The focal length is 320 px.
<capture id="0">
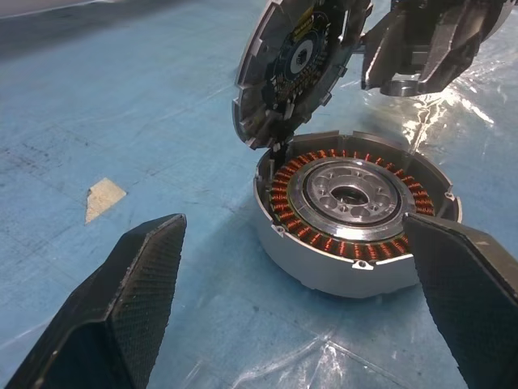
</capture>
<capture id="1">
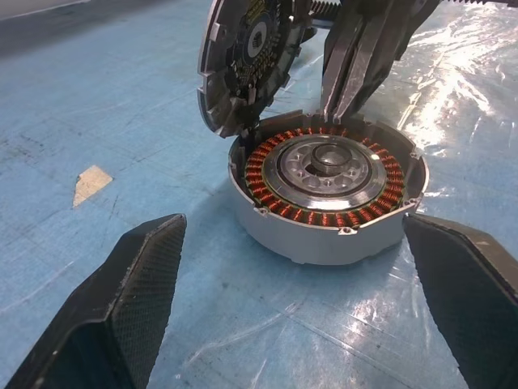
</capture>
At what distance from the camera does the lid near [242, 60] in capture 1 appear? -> 140 mm.
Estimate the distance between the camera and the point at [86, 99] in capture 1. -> 288 mm.
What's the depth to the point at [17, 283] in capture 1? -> 150 mm.
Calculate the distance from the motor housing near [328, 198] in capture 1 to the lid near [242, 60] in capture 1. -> 72 mm.
